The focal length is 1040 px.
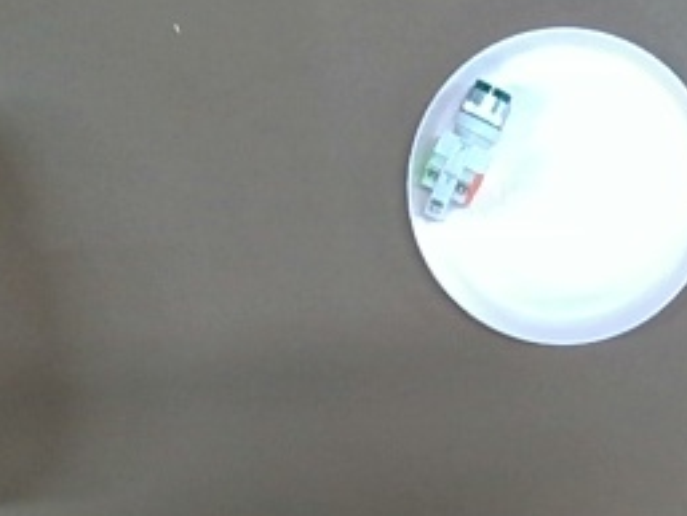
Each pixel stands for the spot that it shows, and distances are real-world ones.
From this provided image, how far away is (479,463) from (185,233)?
0.764ft

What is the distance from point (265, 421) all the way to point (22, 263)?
18.1cm

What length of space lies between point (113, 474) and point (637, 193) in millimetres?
383

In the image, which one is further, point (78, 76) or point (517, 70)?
point (78, 76)

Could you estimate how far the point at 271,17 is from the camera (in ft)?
2.162

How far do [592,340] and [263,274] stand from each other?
20.9cm

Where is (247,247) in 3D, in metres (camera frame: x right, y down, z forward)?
(-0.057, -0.005, 0.671)

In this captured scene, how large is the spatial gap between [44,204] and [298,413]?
20.3cm

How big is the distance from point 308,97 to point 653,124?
20.8 centimetres

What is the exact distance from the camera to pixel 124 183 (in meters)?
0.686

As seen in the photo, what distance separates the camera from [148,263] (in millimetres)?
686

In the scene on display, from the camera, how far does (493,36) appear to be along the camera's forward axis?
0.630 metres

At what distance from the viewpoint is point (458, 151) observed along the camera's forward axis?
0.603 meters

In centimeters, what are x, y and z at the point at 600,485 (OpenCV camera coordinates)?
(16.2, 14.3, 63.1)

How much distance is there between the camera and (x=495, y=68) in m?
0.620

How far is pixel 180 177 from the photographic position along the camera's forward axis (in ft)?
2.224

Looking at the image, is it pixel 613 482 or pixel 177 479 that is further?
pixel 177 479

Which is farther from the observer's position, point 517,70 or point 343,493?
point 343,493

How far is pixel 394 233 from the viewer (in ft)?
2.135

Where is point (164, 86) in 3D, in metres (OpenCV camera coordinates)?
(-0.104, -0.101, 0.676)

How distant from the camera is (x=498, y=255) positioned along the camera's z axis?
2.078ft
